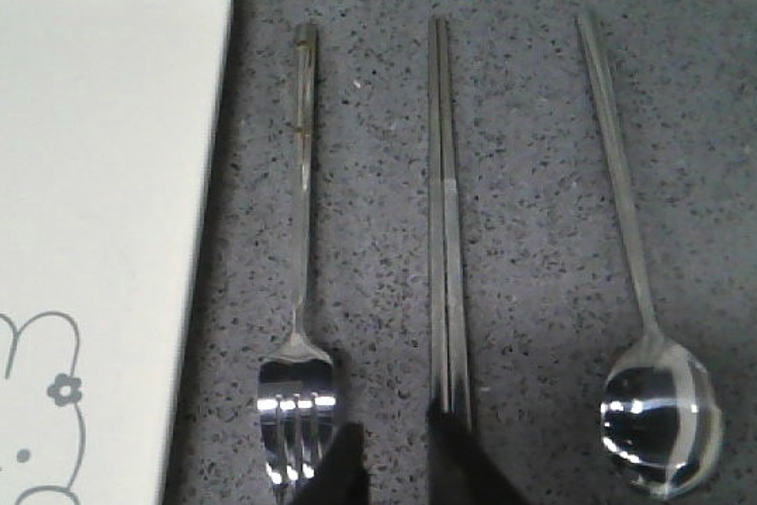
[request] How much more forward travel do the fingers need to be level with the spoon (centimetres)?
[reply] 9.0
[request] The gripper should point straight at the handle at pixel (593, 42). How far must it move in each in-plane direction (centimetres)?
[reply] right 7.6, up 6.2
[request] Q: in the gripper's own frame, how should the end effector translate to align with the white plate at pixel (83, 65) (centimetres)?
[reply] left 12.6, up 5.3
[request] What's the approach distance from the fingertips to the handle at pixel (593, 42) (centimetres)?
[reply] 19.0
